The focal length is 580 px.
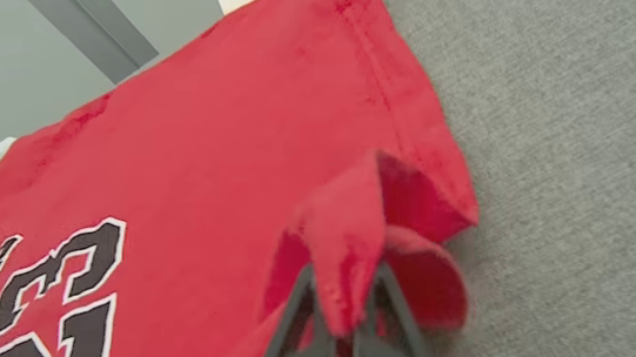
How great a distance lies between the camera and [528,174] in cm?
16.6

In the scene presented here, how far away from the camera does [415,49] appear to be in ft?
0.75

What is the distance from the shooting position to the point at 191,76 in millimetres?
313

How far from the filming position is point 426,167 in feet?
0.58

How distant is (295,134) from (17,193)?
0.685 ft

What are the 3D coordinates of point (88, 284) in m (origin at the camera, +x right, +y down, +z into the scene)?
(-0.093, 0.043, 0.234)

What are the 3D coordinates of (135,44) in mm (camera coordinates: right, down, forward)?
(-219, -161, 723)

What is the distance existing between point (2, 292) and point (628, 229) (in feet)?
0.86

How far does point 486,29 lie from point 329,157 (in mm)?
74

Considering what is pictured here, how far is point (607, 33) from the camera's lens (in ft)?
0.61

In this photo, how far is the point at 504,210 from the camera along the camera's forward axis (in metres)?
0.16

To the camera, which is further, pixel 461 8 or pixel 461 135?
pixel 461 8

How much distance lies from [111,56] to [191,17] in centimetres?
11.1

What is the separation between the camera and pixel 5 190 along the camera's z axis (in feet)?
1.15

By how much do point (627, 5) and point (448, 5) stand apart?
0.07 m

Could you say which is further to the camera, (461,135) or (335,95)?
(335,95)

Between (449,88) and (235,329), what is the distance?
0.357 ft

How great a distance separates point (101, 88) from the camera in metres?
0.75

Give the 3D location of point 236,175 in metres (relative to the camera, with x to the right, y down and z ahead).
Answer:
(-0.031, -0.001, 0.229)

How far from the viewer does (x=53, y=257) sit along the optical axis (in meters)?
0.26
